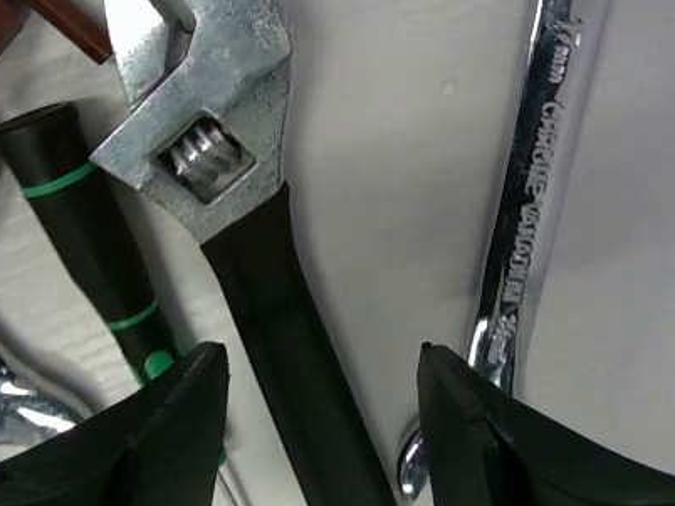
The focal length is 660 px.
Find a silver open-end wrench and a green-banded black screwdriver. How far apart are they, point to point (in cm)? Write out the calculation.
Silver open-end wrench: at (528, 185), depth: about 14.5 cm
Green-banded black screwdriver: at (96, 256), depth: about 14.0 cm
Gap across the image: about 9.4 cm
Depth gap = 14.5 - 14.0 = 0.5 cm
Straight-line distance = sqrt(gap across the image^2 + depth gap^2) = sqrt(9.4^2 + 0.5^2) = 9.4 cm
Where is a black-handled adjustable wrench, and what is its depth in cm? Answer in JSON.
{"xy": [271, 300], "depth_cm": 15.1}
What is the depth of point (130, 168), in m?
0.136
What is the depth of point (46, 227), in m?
0.137
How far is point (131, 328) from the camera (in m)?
0.148
